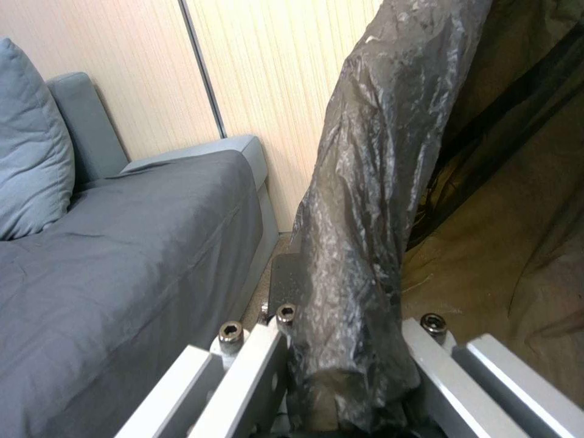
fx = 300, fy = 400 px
Distance of the spot at pixel [39, 64] from the lens? Answer: 0.963 m.
Is the spot at pixel [95, 306] further back in the scene than the spot at pixel [173, 176]? (Y/N) Answer: N.
Tell me how far into the scene the spot at pixel [30, 401] sits, measured from the camera. Answer: 0.334 m.
Find the distance between the spot at pixel [26, 64] and the camera. Answer: 0.799 m.
